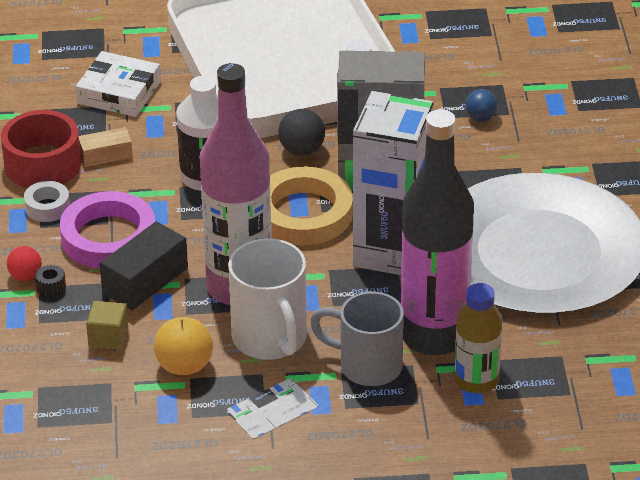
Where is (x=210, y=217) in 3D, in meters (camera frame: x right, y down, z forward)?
(-0.121, -0.025, 2.770)

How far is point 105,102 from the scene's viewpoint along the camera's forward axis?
310.5 cm

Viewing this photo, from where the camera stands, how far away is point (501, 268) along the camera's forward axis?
2.877 m

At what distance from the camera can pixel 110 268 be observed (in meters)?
2.817

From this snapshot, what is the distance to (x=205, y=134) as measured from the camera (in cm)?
293.8

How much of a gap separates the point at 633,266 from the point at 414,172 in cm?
28.7

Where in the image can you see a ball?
[23,263]

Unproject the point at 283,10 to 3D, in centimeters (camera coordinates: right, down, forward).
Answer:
(-4.7, -29.8, 326.7)

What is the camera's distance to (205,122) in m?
2.932

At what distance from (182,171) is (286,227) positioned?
168 millimetres

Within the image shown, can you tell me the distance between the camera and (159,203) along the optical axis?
117.19 inches

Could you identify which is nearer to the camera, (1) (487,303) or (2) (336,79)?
(1) (487,303)

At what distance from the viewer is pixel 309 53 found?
3195 mm

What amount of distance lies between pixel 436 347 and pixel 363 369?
0.310 feet

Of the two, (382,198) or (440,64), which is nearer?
(382,198)

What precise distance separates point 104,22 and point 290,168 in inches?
16.26

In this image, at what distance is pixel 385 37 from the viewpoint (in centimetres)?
317.0

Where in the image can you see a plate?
[552, 242]

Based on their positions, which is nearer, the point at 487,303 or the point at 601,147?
the point at 487,303
